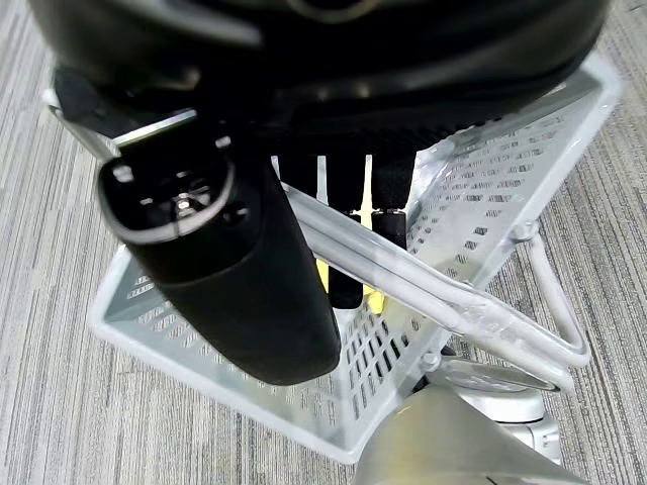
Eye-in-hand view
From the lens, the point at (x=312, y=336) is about 8 centimetres away.
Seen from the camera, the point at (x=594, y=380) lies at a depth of 49 centimetres.
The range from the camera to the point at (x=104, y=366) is 75 centimetres.
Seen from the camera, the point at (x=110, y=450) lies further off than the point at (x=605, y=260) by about 15 centimetres.
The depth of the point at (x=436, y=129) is 6 centimetres.
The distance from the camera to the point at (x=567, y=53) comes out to 5 centimetres.
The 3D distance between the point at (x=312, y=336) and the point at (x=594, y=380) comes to 64 centimetres.
